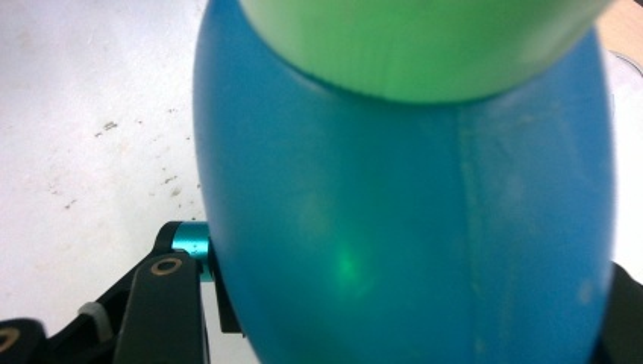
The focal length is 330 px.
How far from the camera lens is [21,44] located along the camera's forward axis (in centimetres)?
26.2

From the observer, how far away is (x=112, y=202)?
21.1 cm

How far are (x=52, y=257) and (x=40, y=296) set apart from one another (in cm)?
2.3

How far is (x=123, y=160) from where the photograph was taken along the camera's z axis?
0.222 m

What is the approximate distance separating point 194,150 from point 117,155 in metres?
0.053

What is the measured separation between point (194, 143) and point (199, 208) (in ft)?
0.155

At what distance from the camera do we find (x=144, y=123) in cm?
23.2

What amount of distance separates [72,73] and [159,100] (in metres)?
0.078

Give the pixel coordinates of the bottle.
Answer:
(402, 228)

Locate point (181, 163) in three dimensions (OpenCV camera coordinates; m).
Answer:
(-0.093, -0.012, 0.220)

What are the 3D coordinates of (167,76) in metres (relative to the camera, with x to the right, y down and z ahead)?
(-0.115, -0.079, 0.246)

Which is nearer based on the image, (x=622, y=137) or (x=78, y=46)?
(x=622, y=137)

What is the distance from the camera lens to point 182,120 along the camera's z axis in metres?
0.232

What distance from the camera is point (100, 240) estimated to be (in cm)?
20.2

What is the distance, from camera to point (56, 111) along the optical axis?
23.8 centimetres

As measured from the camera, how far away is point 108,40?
0.856 ft

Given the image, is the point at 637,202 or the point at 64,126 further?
the point at 64,126
